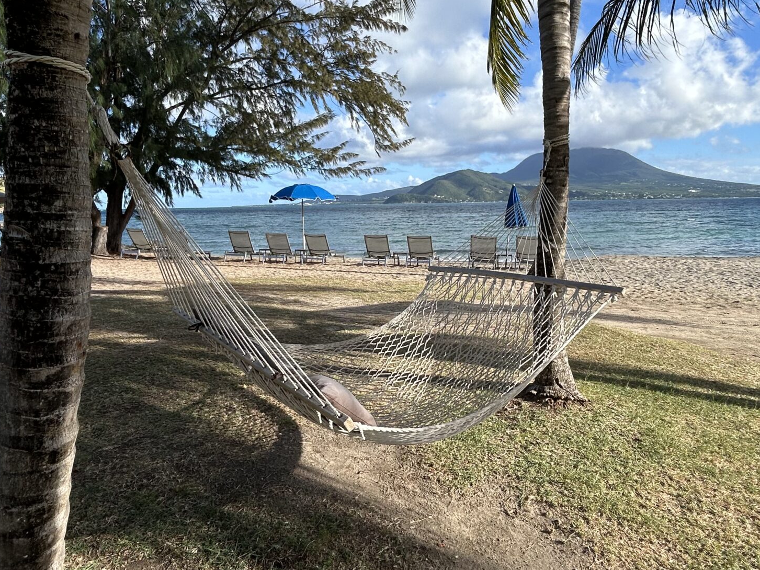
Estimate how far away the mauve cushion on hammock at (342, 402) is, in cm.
251.4
